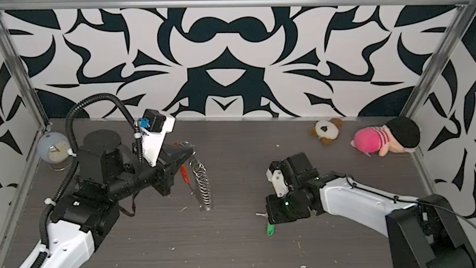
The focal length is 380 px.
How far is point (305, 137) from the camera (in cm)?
120.7
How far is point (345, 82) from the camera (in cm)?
118.0
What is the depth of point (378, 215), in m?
0.582
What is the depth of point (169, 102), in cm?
124.0
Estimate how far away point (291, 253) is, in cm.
95.6
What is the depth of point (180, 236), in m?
0.977
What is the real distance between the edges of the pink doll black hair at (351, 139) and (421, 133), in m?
0.195
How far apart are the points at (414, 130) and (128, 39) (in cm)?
86.3
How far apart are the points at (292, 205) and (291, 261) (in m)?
0.178
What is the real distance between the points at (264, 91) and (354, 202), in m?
0.656
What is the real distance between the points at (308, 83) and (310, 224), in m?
0.444
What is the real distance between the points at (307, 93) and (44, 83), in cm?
82.4
